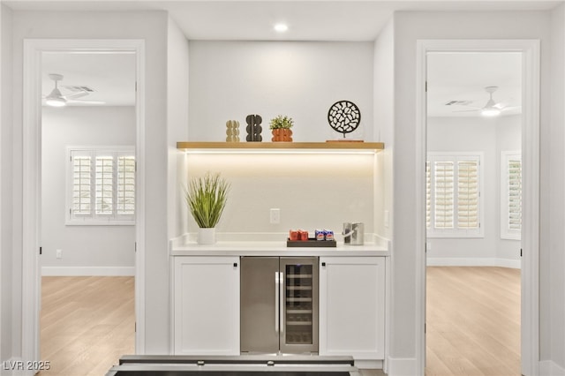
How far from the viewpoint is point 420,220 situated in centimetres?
334

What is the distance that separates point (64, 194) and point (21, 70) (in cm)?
448

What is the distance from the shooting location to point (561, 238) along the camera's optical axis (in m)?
3.21

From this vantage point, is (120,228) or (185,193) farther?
(120,228)

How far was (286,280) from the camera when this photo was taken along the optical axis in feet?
11.2

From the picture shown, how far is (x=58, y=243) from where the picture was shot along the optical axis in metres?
7.38

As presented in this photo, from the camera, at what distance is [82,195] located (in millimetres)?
7402

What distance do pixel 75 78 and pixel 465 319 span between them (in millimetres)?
5528

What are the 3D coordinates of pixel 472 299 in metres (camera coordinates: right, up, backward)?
(2.44, -1.43, -5.80)

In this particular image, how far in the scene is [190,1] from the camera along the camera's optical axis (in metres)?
3.19

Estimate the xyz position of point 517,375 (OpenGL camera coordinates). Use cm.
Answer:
(173, -138, -333)

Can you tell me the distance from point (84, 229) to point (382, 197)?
18.0ft

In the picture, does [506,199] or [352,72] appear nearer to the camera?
[352,72]

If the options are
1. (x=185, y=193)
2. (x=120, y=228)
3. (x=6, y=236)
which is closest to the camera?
(x=6, y=236)

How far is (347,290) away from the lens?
3400 mm

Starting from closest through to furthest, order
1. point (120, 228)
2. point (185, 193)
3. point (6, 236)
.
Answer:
1. point (6, 236)
2. point (185, 193)
3. point (120, 228)

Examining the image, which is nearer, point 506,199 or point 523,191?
point 523,191

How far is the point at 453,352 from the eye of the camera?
149 inches

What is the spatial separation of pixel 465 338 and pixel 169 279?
2.76 metres

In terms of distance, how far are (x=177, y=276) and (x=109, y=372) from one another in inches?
75.3

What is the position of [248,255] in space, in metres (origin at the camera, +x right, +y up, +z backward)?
(-0.26, -0.51, -3.41)

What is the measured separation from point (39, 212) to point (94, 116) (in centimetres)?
446

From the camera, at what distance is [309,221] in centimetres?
405
